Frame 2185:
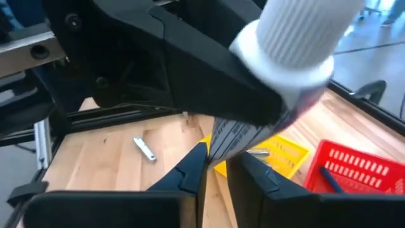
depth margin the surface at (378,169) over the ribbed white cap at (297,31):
259 millimetres
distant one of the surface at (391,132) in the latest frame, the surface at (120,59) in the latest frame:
the surface at (391,132) in the latest frame
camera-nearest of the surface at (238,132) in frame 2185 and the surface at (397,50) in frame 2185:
the surface at (238,132) in frame 2185
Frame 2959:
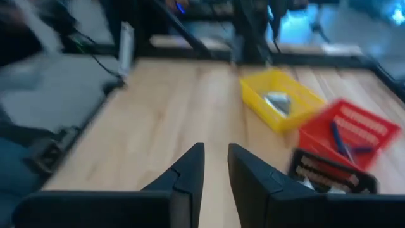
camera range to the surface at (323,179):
316 millimetres
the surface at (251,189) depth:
74 millimetres
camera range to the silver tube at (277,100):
466 millimetres
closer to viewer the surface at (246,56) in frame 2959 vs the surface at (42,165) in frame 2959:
the surface at (42,165) in frame 2959
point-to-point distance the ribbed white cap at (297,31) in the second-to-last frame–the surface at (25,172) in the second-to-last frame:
555 millimetres
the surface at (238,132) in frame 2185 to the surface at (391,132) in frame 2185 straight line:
514 millimetres
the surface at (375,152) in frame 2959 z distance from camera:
365 millimetres
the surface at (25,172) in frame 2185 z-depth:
422 millimetres
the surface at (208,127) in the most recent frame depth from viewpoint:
433 millimetres
